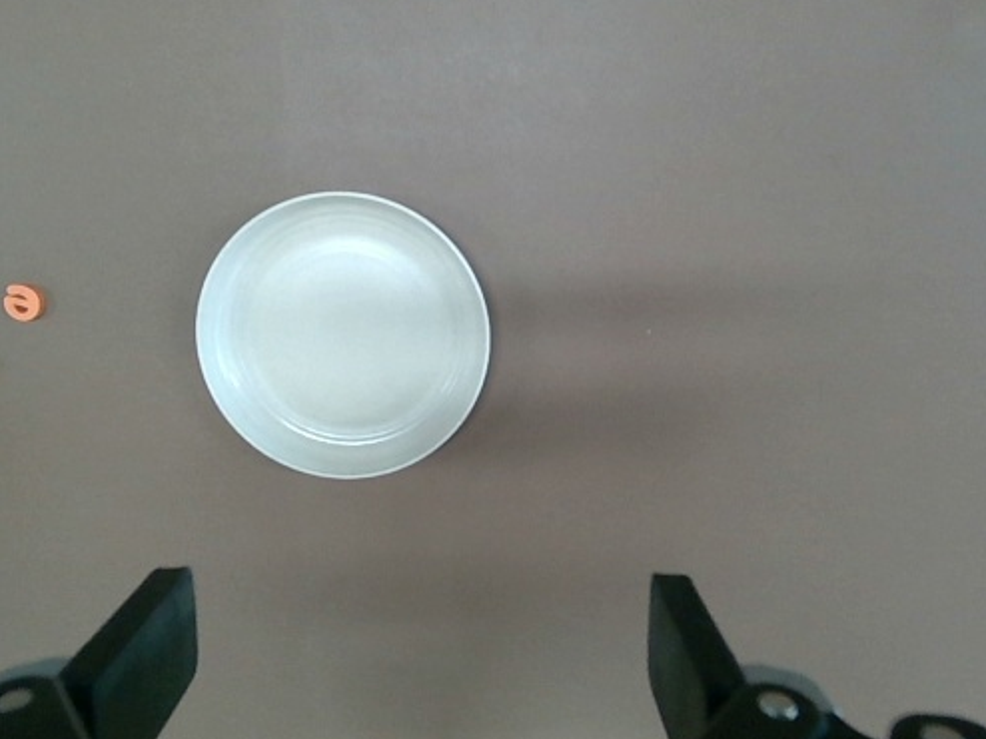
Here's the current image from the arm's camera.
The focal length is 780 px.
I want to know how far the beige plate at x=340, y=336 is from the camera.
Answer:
About 542 millimetres
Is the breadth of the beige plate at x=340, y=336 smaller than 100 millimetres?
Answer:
No
